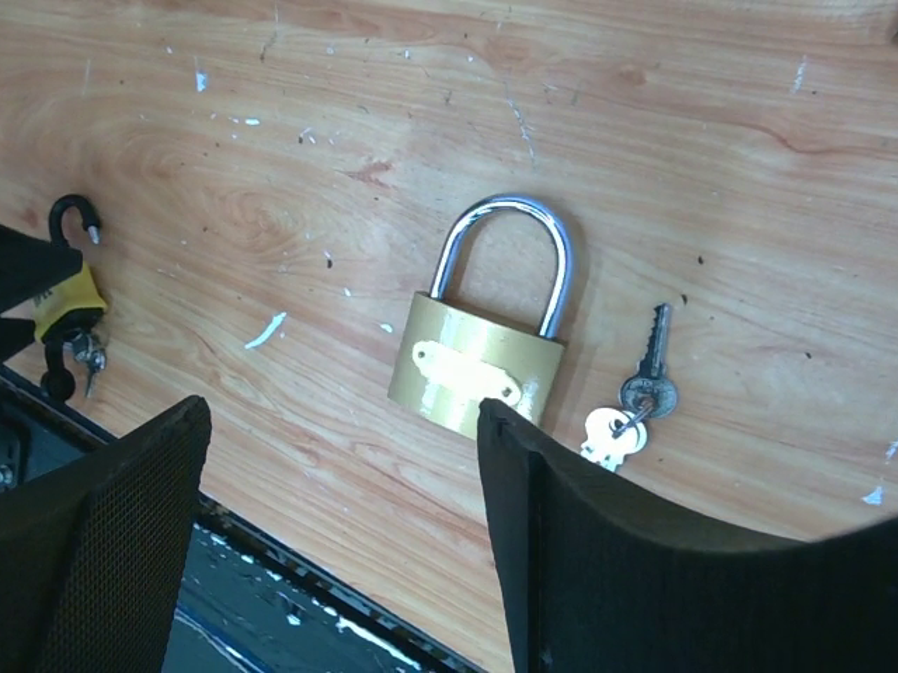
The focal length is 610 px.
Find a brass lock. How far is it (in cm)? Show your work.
Pixel: (472, 361)
Endpoints: (453, 429), (530, 198)
Apparent size = sqrt((530 - 453)^2 + (429 - 198)^2) = 243 px
Actual size ≈ 9.8 cm
Depth = focal length * actual size / apparent size = 610 * 9.8 / 243 = 24.6 cm
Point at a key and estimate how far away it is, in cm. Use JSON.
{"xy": [620, 445], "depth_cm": 23.3}
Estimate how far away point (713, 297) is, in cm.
21.3
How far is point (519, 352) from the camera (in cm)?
23.7
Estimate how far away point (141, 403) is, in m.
0.372
